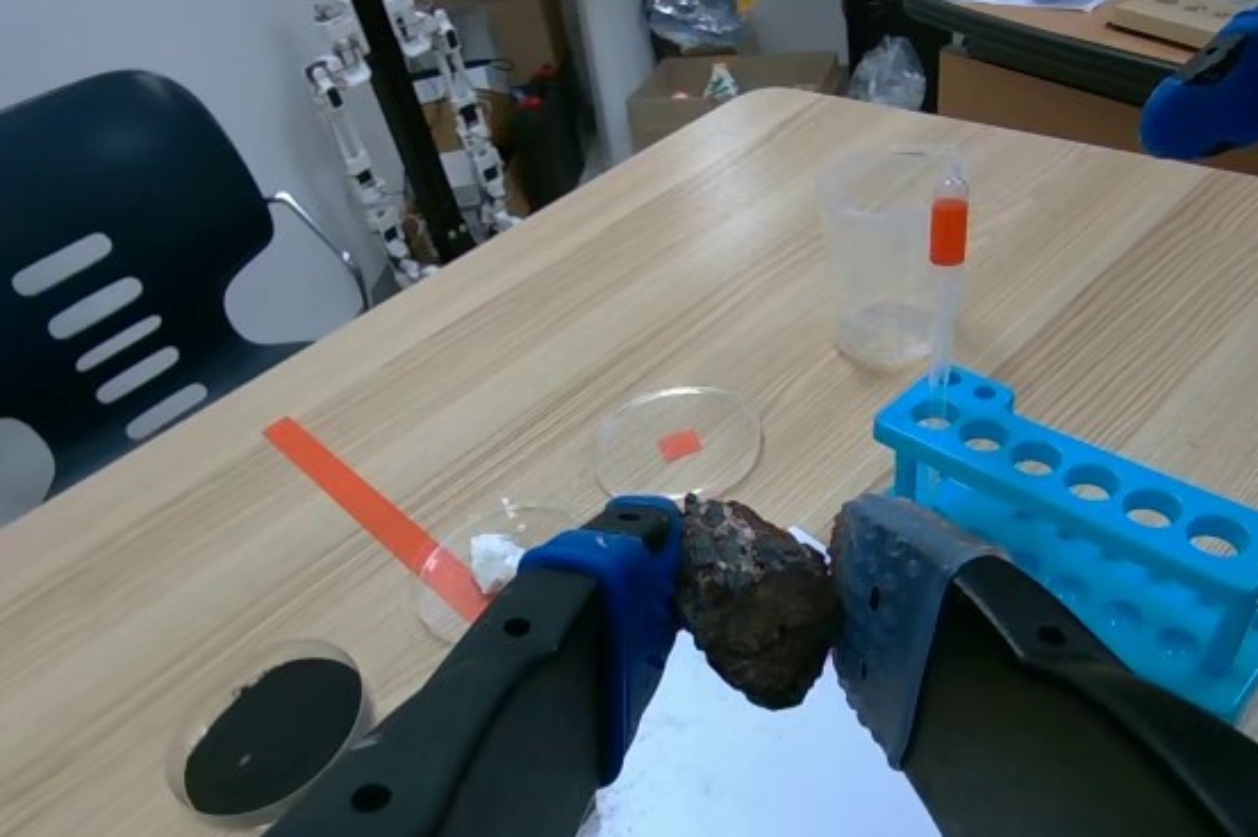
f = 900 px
* **the rough dark brown mineral @ <756, 597> grip opening:** 3 centimetres.
